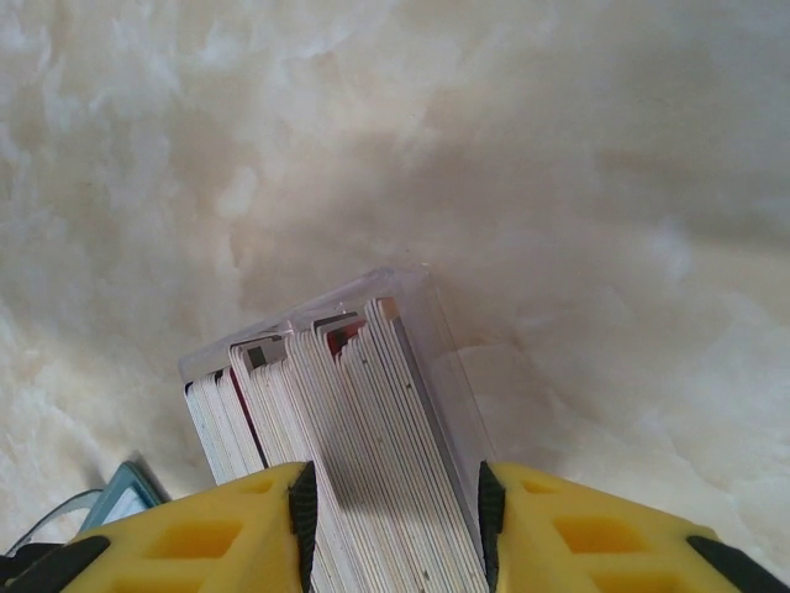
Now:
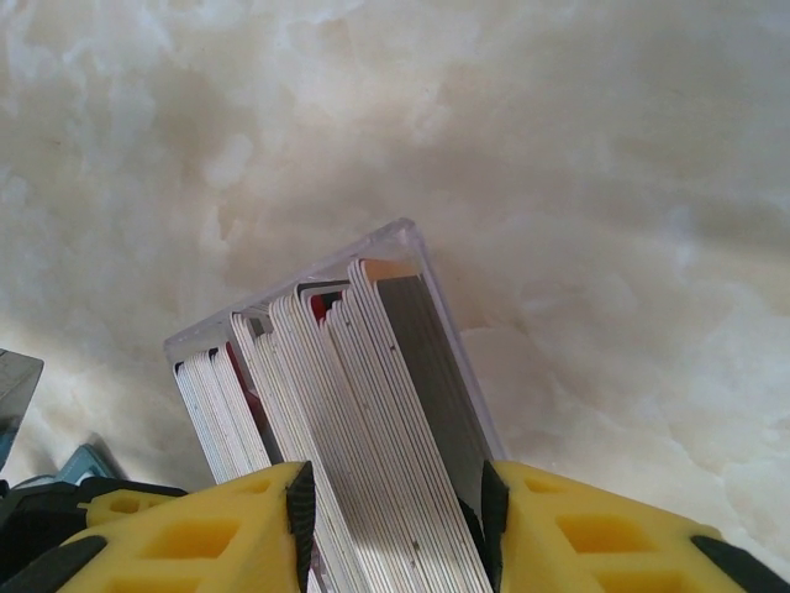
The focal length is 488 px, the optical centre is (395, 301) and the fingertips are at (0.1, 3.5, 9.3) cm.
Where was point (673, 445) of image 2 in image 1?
[679, 461]
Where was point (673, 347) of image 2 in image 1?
[672, 361]
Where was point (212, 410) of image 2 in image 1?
[218, 430]
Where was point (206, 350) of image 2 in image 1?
[213, 372]
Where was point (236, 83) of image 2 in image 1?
[239, 119]
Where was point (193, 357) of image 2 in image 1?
[201, 379]
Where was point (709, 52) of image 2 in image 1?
[690, 59]
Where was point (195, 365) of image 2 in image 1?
[202, 386]
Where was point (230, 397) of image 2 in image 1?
[233, 418]
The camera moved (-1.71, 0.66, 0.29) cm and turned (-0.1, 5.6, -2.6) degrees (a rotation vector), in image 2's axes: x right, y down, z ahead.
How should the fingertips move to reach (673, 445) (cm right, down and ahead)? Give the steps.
Match in image 1: (679, 461)
Lens distortion: small
With the camera's turn undone = (679, 461) rotated by (0.1, -5.6, 2.6) degrees = (611, 463)
Shift in x = 611 − 673 = -62 px
Pixels from centre = 611 − 395 = 216 px
Depth = (focal length × move right − pixels from centre × move ahead) / shift = (488 × (-1.71) − 216 × 0.29) / (-62) = (-834.48 − 62.64) / (-62) = -897.12 / (-62) = 14.5 cm
Right of the camera = (x − centre x) × depth / focal length = (673 − 395) × 14.5 / 488 = 8.3 cm
Down from the camera = (y − centre y) × depth / focal length = (445 − 301) × 14.5 / 488 = 4.3 cm
Offset = (right, down, depth) − fingertips = (8.3, 4.3, 14.5) − (0.1, 3.5, 9.3) = (8.2, 0.8, 5.2) cm
Would the fingertips close on that exact spot? no
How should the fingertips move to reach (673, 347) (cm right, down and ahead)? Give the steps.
Match in image 1: (672, 361)
Lens distortion: small
With the camera's turn undone = (672, 361) rotated by (0.1, -5.6, 2.6) degrees = (609, 368)
Shift in x = 609 − 673 = -64 px
Pixels from centre = 609 − 395 = 214 px
Depth = (focal length × move right − pixels from centre × move ahead) / shift = (488 × (-1.71) − 214 × 0.29) / (-64) = (-834.48 − 62.06) / (-64) = -896.54 / (-64) = 14.0 cm
Right of the camera = (x − centre x) × depth / focal length = (673 − 395) × 14.0 / 488 = 8.0 cm
Down from the camera = (y − centre y) × depth / focal length = (347 − 301) × 14.0 / 488 = 1.3 cm
Offset = (right, down, depth) − fingertips = (8.0, 1.3, 14.0) − (0.1, 3.5, 9.3) = (7.9, -2.2, 4.7) cm
Would the fingertips close on that exact spot? no
